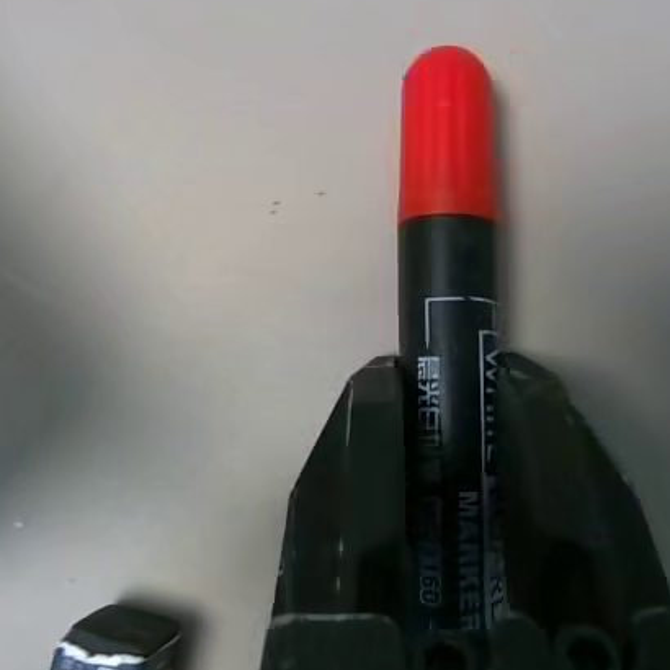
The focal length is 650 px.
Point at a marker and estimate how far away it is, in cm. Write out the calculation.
Location: (450, 187)
Opposite edges: (401, 340), (496, 338)
Span in pixels = sqrt((496 - 401)**2 + (340 - 338)**2) = 95 px
Physical span ~ 1.6 cm
Distance from the camera = focal length * physical span / span in pixels = 650 * 1.6 / 95 = 10.9 cm
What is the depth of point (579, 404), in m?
0.12
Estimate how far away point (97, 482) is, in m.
0.12
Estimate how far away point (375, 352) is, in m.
0.12
